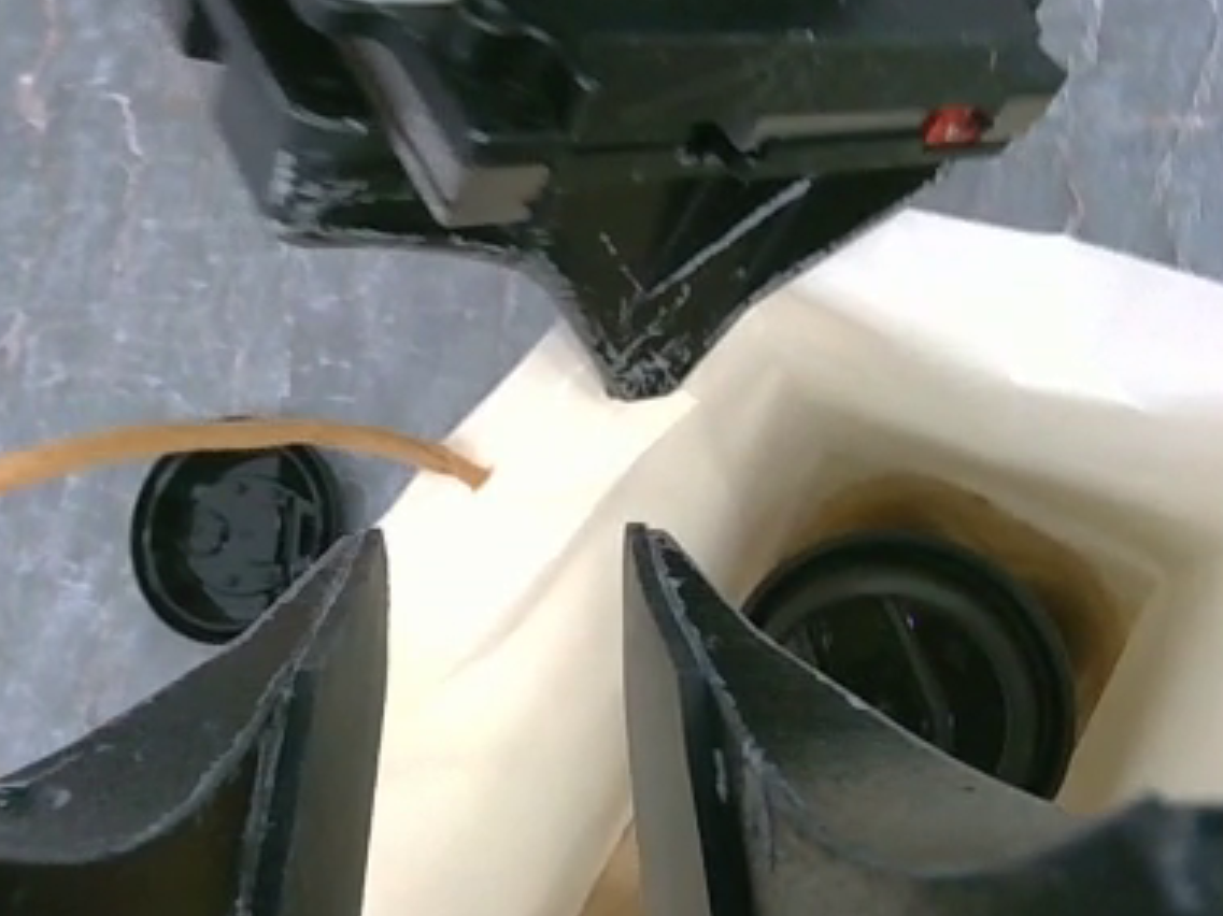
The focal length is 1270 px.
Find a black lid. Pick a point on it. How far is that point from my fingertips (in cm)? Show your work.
Where the fingertips would meet: pixel (501, 562), depth ~ 14.9 cm
Black lid: pixel (901, 617), depth ~ 31.0 cm
Ahead = object depth - fingertip depth = 31.0 - 14.9 = 16.1 cm
Right of the fingertips ~ 9.6 cm
Down from the fingertips ~ 3.4 cm
Distance = sqrt(ahead**2 + right**2 + down**2) = sqrt(16.1**2 + 9.6**2 + 3.4**2) = 19.1 cm
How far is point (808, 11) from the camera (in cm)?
13.2
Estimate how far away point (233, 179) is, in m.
0.578
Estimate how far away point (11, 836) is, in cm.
6.6
